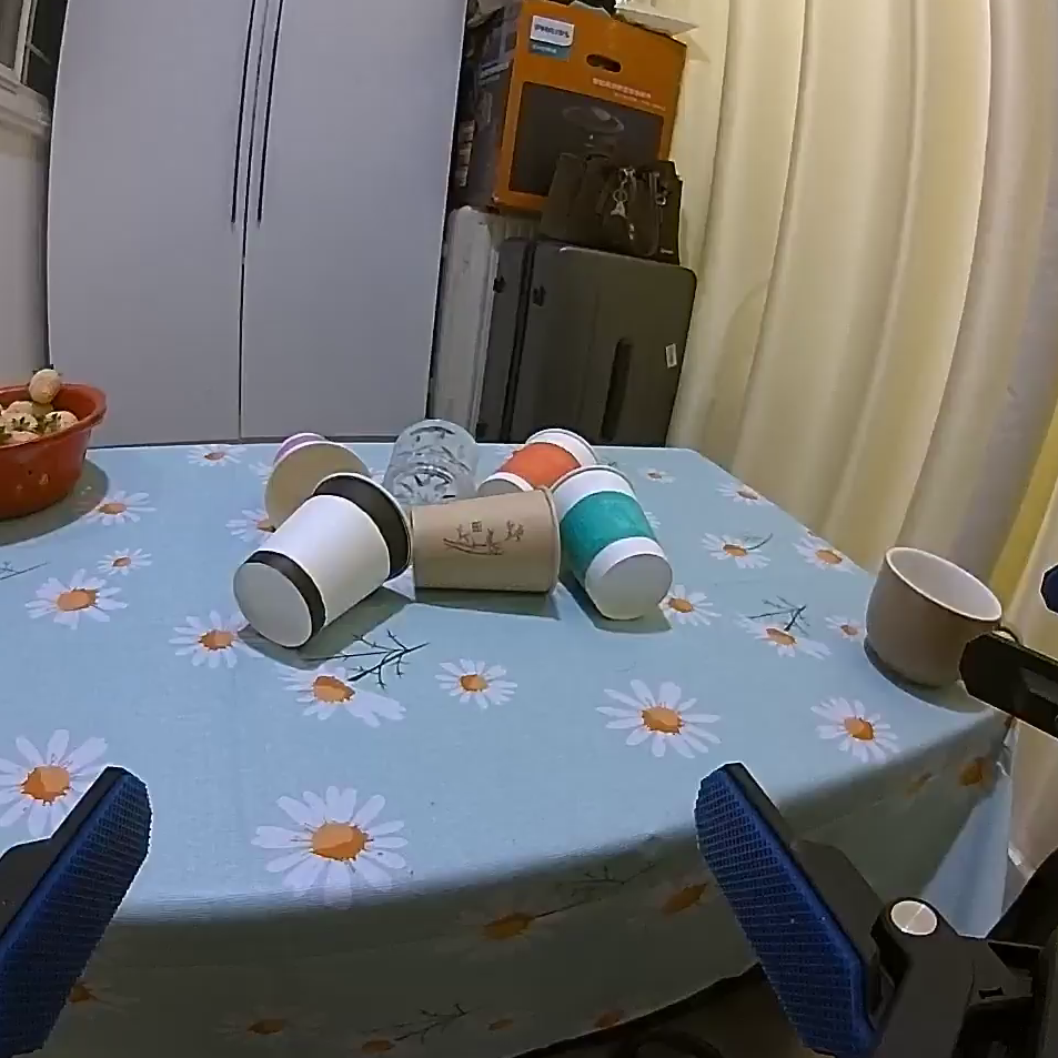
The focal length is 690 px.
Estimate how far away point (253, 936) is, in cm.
23.1
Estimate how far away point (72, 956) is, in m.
0.07
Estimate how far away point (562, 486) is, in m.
0.47
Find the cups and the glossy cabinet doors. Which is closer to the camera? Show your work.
Cups: at (424, 540), depth ≈ 41.3 cm
Glossy cabinet doors: at (237, 119), depth ≈ 132.9 cm
Comparison: 41.3 < 132.9
Closer to the camera: cups
